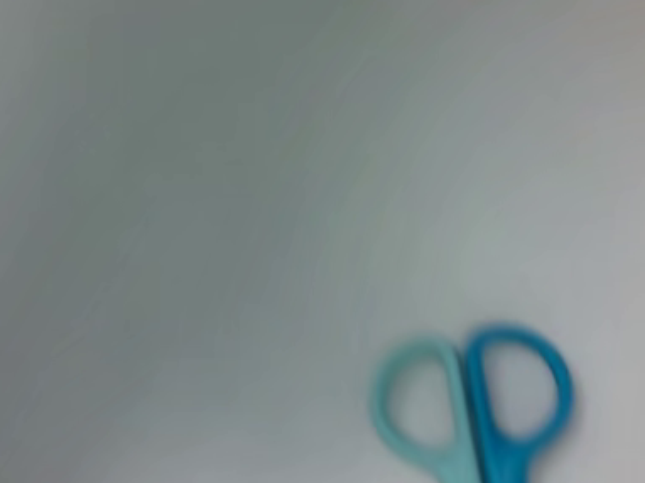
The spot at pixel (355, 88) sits 31 cm from the camera.
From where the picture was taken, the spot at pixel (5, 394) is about 31 cm away.
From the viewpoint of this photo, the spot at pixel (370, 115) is 31 cm away.
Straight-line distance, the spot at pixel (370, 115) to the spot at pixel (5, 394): 14 cm.
